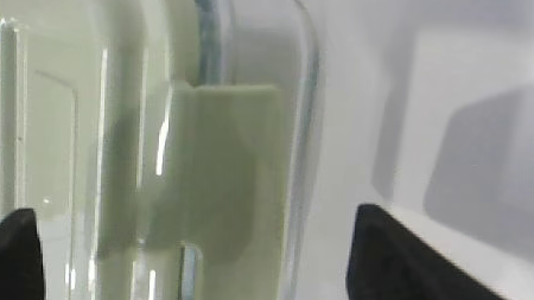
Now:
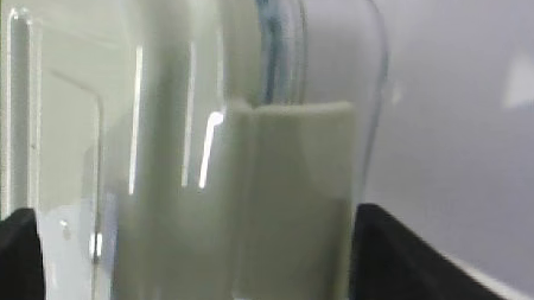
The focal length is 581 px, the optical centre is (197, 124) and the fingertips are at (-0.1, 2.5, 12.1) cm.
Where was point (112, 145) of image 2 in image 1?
[85, 130]
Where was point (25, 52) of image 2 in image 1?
[13, 56]
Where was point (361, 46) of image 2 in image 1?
[294, 45]
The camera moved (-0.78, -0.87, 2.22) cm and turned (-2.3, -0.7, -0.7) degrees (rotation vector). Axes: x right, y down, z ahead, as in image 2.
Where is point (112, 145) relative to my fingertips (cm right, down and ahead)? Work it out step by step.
In image 1: (85, 130)
Lens distortion: small
Without the rotation = (85, 130) rotated by (2.3, 0.7, 0.7) degrees = (92, 105)
Shift in y = 105 − 145 = -40 px
Pixels from centre = 105 − 124 = -19 px
Depth = (focal length × move down − pixels from centre × move ahead) / shift = (581 × (-0.87) − (-19) × 2.22) / (-40) = (-505.47 − (-42.18)) / (-40) = -463.29 / (-40) = 11.6 cm
Right of the camera = (x − centre x) × depth / focal length = (112 − 197) × 11.6 / 581 = -1.7 cm
Down from the camera = (y − centre y) × depth / focal length = (145 − 124) × 11.6 / 581 = 0.4 cm
From the fingertips = (right, down, depth) − fingertips = (-1.7, 0.4, 11.6) − (-0.1, 2.5, 12.1) = (-1.6, -2.1, -0.5) cm
Between the fingers? no
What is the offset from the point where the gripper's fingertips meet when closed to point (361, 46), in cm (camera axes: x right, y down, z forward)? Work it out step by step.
In image 1: (294, 45)
Lens distortion: small
Without the rotation = (294, 45) rotated by (2.3, 0.7, 0.7) degrees = (303, 22)
Shift in x = 303 − 361 = -58 px
Pixels from centre = 303 − 197 = 106 px
Depth = (focal length × move right − pixels from centre × move ahead) / shift = (581 × (-0.78) − 106 × 2.22) / (-58) = (-453.18 − 235.32) / (-58) = -688.5 / (-58) = 11.9 cm
Right of the camera = (x − centre x) × depth / focal length = (361 − 197) × 11.9 / 581 = 3.4 cm
Down from the camera = (y − centre y) × depth / focal length = (46 − 124) × 11.9 / 581 = -1.6 cm
From the fingertips = (right, down, depth) − fingertips = (3.4, -1.6, 11.9) − (-0.1, 2.5, 12.1) = (3.5, -4.1, -0.2) cm
Between the fingers? no
